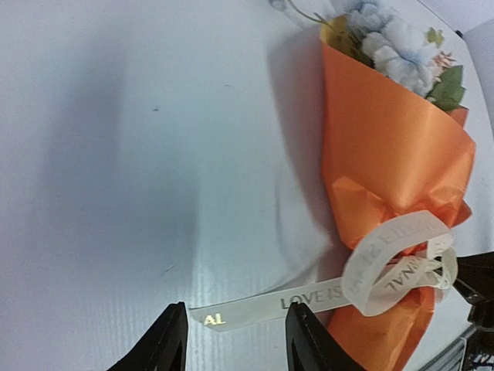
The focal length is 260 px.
Looking down from my wrist, is the ribbon at pixel [356, 289] off to my left? Nope
Looking down from my wrist, is the orange paper at pixel [398, 154] off to my left? Nope
What forward advance puts the fingertips level with the orange paper at pixel [398, 154] in cm? No need to be exact. 7 cm
